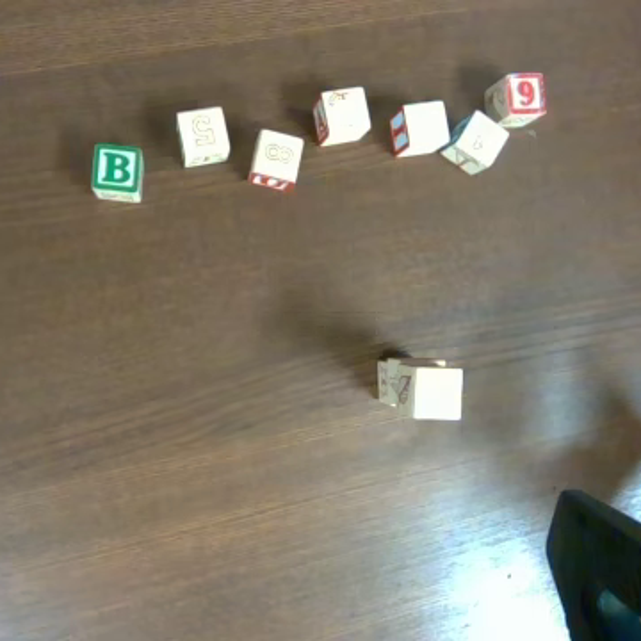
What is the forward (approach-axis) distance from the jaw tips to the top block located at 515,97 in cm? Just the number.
37.7
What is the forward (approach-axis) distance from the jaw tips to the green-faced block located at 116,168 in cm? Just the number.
30.9
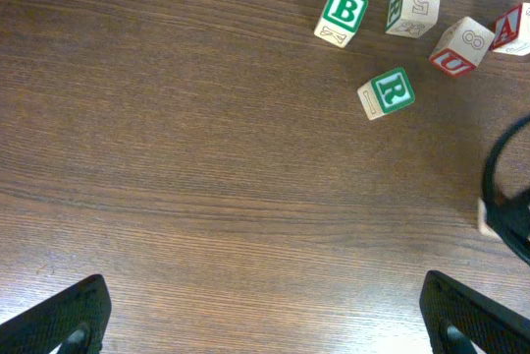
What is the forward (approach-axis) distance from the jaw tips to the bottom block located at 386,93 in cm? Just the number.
18.5
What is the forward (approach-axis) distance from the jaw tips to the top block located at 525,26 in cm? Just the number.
21.6
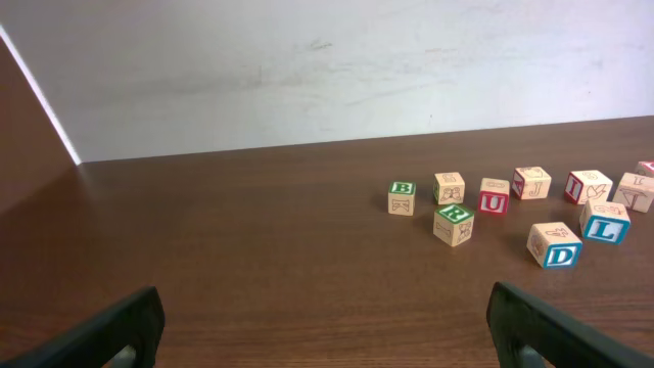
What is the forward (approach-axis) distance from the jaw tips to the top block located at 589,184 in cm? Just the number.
26.4
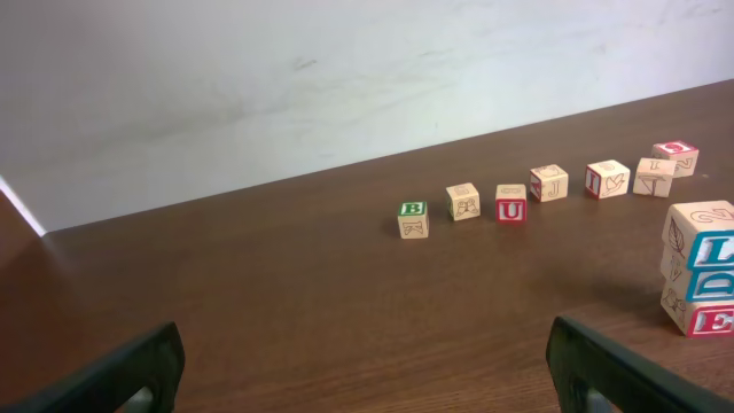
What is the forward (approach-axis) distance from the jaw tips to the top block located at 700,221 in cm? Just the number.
12.4
